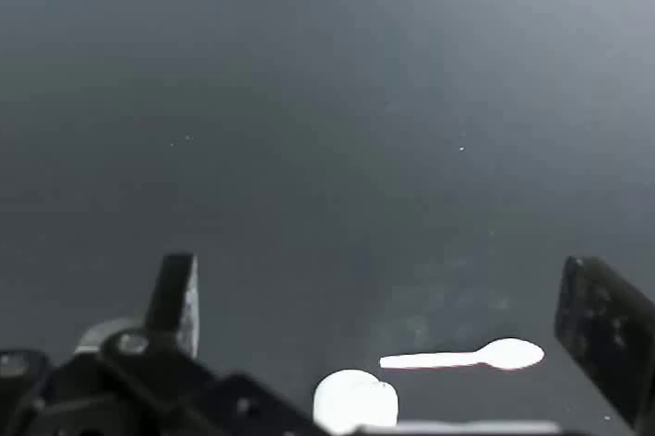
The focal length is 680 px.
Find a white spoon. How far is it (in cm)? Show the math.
Location: (507, 355)
Edge pixels: (406, 354), (543, 354)
Apparent size = 543 - 406 = 137 px
Actual size ~ 12.9 cm
Distance = focal length * actual size / apparent size = 680 * 12.9 / 137 = 64.0 cm
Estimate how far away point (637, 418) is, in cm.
13.1
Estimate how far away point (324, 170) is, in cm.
56.7
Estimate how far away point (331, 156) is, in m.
0.561
